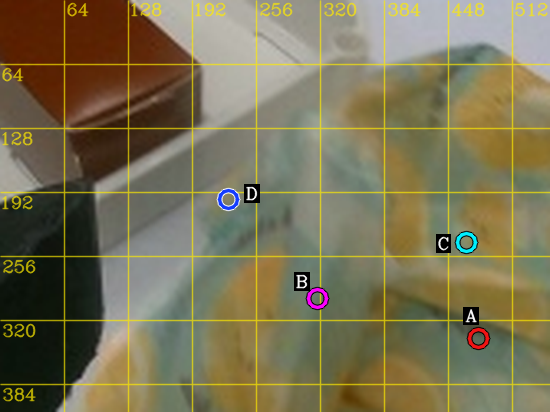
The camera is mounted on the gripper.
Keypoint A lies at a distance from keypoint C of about 3.1 cm.
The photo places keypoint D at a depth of 20.0 cm.
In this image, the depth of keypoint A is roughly 22.8 cm.
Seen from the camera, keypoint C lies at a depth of 22.7 cm.
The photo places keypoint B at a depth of 14.6 cm.
